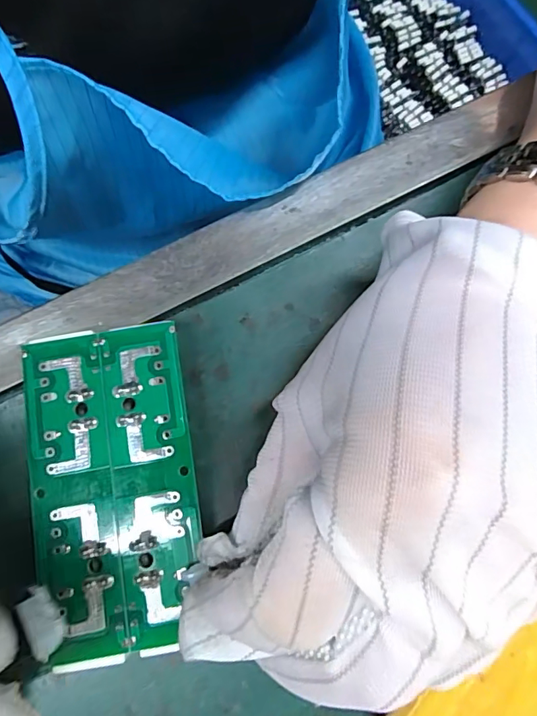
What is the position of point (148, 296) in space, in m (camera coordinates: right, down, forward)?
(-0.046, -0.024, 0.182)

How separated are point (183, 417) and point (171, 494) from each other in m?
0.03

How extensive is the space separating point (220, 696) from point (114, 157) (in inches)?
7.89

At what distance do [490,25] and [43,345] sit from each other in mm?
1152

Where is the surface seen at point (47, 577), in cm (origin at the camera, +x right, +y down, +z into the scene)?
(-7.0, 6.9, 14.9)

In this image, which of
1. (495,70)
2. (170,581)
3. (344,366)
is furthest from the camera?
(495,70)

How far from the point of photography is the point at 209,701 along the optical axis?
0.500 ft

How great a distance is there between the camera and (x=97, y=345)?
0.542 feet

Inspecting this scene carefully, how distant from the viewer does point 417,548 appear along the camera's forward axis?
8.9cm

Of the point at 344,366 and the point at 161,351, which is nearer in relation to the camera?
the point at 344,366

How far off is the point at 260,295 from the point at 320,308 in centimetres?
2.4

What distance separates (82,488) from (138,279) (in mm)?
79

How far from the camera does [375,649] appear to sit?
0.333 ft

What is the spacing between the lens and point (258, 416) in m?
0.17

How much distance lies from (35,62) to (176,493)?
0.474 feet

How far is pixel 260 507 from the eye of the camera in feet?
0.44

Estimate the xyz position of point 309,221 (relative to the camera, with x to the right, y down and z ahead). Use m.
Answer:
(0.016, -0.054, 0.186)

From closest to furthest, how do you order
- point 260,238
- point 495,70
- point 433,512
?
point 433,512
point 260,238
point 495,70

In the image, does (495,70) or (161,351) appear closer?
(161,351)

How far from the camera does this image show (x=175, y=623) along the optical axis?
14.8 cm

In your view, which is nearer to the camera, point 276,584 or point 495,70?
point 276,584

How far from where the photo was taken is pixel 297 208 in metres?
0.19

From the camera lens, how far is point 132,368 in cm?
16.4
